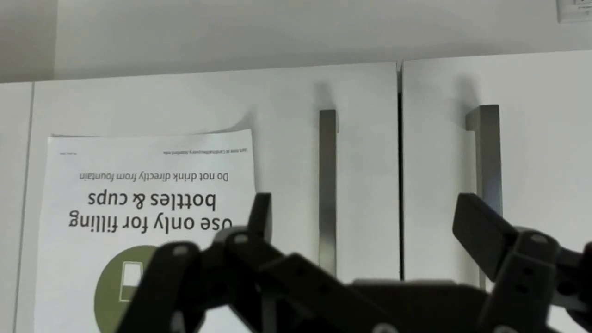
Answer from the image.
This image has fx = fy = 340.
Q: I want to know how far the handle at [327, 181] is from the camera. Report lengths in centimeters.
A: 24.9
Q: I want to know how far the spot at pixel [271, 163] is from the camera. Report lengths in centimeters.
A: 27.8
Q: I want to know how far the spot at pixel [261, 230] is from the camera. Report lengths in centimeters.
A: 12.5
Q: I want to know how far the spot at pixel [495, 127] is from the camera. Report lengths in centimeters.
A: 22.8
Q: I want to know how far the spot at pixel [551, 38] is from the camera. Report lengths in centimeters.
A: 55.6
